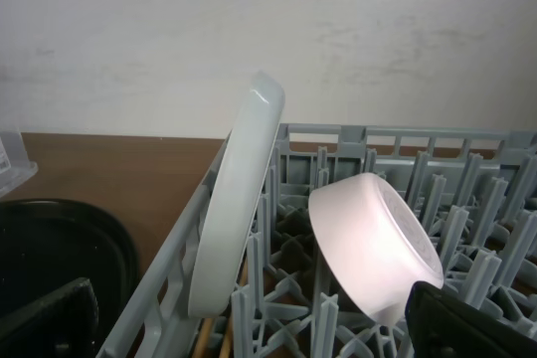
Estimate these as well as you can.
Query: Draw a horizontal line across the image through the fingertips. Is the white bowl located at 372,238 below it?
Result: no
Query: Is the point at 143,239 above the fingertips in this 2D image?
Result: yes
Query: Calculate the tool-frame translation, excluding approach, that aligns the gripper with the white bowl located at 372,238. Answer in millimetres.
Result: right: 82, down: 53
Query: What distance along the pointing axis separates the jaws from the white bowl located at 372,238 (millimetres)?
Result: 106
